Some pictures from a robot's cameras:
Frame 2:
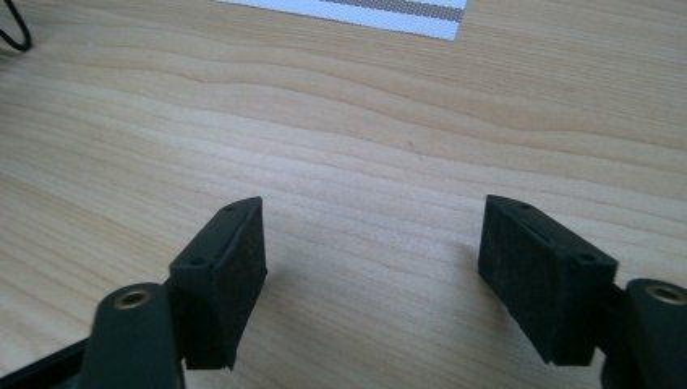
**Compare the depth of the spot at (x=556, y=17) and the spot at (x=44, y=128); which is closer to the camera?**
spot at (x=44, y=128)

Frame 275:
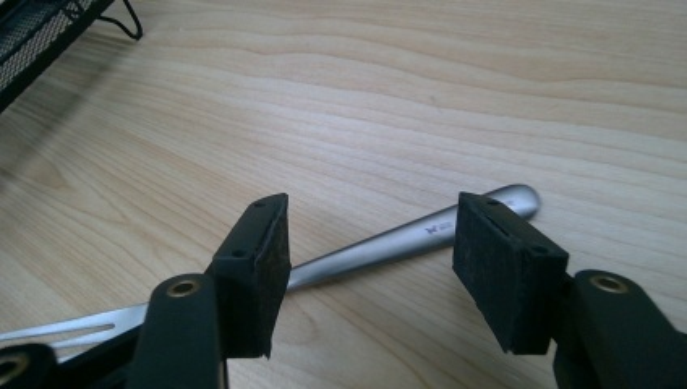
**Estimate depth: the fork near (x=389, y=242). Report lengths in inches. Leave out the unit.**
4.7

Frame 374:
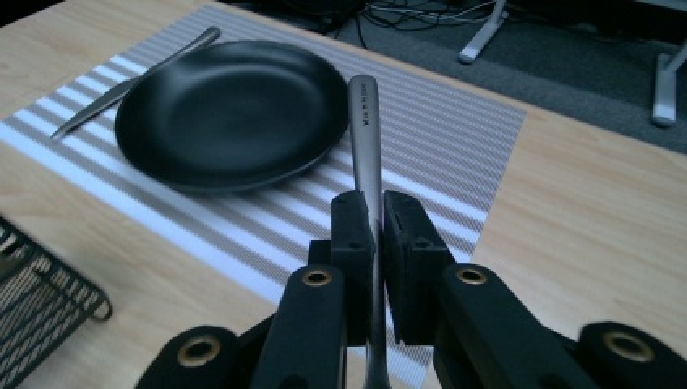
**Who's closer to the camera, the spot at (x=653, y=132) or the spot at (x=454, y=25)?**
spot at (x=653, y=132)

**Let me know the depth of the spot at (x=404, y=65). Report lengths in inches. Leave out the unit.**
16.4

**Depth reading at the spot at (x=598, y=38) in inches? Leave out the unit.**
69.2

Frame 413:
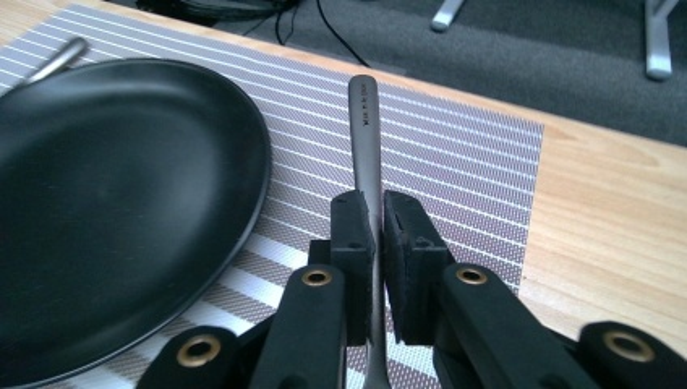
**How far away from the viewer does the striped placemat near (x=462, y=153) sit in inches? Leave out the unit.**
9.3

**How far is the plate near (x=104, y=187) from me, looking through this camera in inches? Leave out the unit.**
8.5

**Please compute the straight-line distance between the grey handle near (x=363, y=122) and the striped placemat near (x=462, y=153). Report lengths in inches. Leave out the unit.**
5.4

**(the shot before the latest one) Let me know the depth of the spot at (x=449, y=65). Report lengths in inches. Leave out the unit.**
62.3

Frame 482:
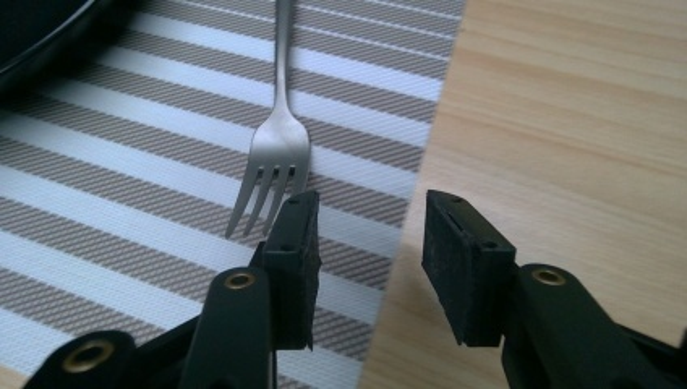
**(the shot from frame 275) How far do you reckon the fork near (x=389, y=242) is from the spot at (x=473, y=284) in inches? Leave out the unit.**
1.5

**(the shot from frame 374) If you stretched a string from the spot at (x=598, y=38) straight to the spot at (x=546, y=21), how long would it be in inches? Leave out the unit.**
10.2

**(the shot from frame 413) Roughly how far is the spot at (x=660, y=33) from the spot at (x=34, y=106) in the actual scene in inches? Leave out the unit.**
74.9

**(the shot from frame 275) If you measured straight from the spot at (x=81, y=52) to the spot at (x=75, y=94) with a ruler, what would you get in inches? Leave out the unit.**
1.6

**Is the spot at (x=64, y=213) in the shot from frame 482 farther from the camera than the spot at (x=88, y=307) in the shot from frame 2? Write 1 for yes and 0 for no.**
1

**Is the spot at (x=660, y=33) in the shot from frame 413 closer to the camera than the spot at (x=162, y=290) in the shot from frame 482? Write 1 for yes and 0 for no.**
0

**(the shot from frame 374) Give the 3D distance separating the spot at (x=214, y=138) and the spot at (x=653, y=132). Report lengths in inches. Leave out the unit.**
66.0

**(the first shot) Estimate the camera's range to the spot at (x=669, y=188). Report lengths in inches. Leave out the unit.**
4.6

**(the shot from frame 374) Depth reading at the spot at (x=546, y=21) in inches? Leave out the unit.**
72.6

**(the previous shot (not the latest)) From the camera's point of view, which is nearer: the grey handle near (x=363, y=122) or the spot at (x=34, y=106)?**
grey handle near (x=363, y=122)

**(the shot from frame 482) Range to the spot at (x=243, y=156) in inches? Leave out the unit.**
5.4

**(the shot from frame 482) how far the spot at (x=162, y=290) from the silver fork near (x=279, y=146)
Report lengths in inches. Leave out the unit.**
2.6

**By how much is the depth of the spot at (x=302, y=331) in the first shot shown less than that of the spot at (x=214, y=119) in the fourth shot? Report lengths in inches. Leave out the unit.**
5.4

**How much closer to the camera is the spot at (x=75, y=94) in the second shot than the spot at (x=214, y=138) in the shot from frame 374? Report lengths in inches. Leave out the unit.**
4.5

